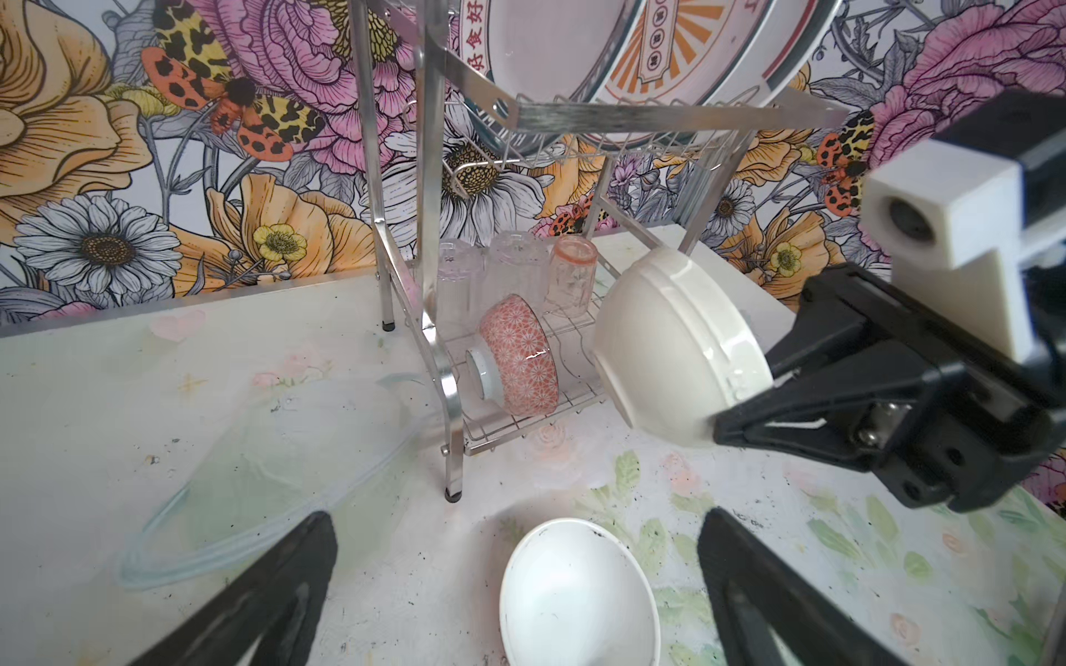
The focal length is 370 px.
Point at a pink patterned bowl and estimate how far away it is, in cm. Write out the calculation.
Position in the image: (516, 368)
Edges: (492, 308), (532, 415)
Apparent size = sqrt((532 - 492)^2 + (415 - 308)^2) = 114 px
Actual size ≈ 9.7 cm
Distance from the camera = focal length * actual size / apparent size = 370 * 9.7 / 114 = 31.5 cm
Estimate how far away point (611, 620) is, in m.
0.308
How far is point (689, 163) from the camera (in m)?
0.835
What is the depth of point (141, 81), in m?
0.359
